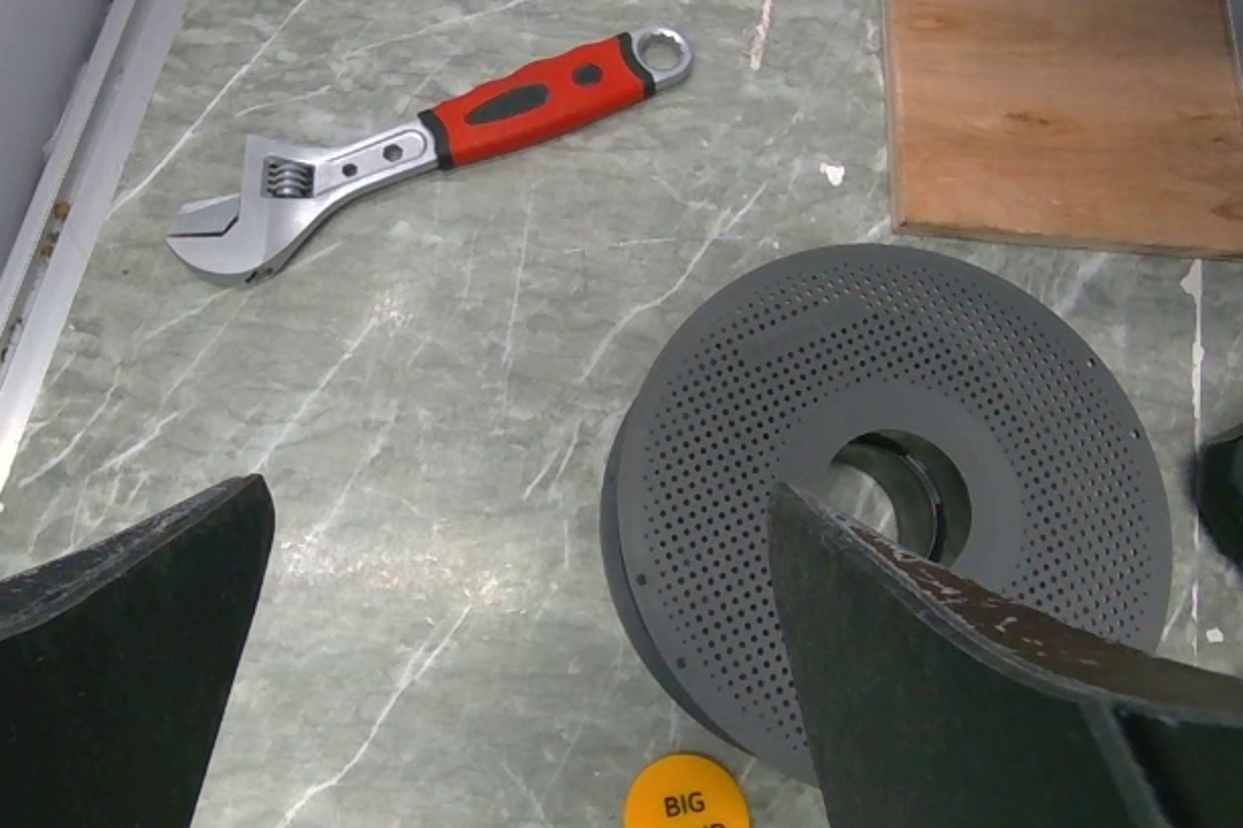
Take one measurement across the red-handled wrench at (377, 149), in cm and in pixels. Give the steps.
Physical size ≈ 23.1 cm
Edges: (170, 247), (628, 32)
Size in the image = √((628 − 170)² + (247 − 32)²) = 506 px
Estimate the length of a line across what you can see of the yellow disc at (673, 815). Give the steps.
Physical size ≈ 4.8 cm
Edges: (624, 815), (748, 815)
Size in the image = 748 − 624 = 124 px
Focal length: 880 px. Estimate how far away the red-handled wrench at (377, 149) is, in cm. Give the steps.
Distance from the camera = focal length × physical size / size in the image = 880 × 23.1 / 506 = 40.2 cm
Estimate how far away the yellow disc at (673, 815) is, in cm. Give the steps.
Distance from the camera = focal length × physical size / size in the image = 880 × 4.8 / 124 = 34.1 cm
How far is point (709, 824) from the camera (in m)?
0.334
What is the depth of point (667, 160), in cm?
41.2
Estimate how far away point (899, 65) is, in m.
0.418
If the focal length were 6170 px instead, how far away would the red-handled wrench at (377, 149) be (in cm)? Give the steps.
Distance from the camera = focal length × physical size / size in the image = 6170 × 23.1 / 506 = 281.7 cm
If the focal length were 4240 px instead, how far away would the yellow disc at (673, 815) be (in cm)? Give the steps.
Distance from the camera = focal length × physical size / size in the image = 4240 × 4.8 / 124 = 164.1 cm
